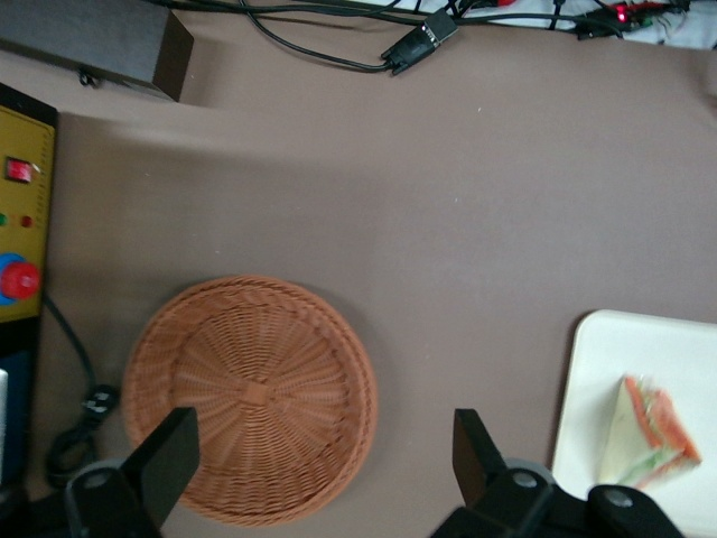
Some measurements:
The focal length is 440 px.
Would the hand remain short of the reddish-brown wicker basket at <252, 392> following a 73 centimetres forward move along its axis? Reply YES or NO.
NO.
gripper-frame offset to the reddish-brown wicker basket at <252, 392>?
12.0 centimetres to the left; 15.3 centimetres down; 35.1 centimetres forward.
